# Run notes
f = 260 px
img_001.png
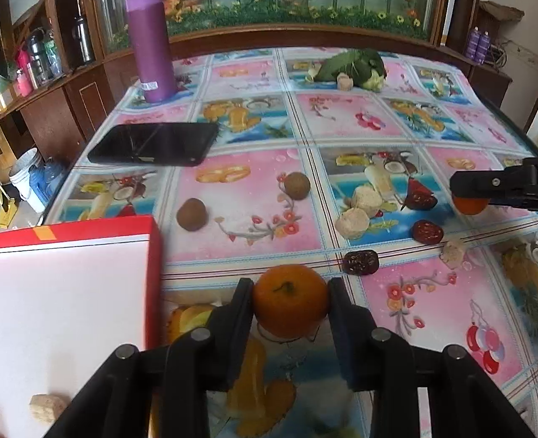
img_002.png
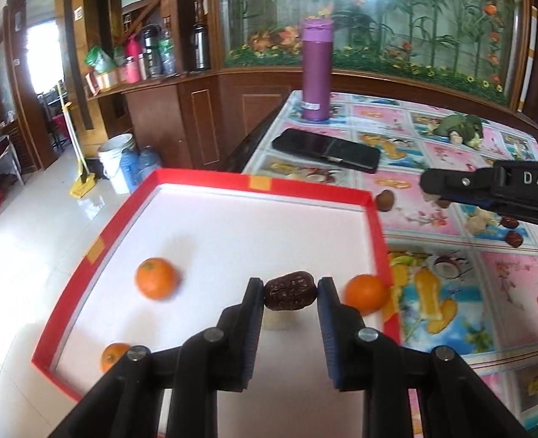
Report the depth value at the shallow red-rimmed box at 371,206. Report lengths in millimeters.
Approximately 258 mm.
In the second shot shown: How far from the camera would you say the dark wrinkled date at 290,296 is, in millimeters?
Its depth is about 118 mm.
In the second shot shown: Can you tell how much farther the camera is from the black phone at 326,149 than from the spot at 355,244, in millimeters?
The black phone at 326,149 is 138 mm farther back.
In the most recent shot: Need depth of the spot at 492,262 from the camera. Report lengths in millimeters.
It's 210 mm away.
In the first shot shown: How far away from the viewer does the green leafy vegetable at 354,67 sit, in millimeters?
The green leafy vegetable at 354,67 sits about 373 mm away.
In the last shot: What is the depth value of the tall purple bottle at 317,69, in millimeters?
Close to 447 mm.
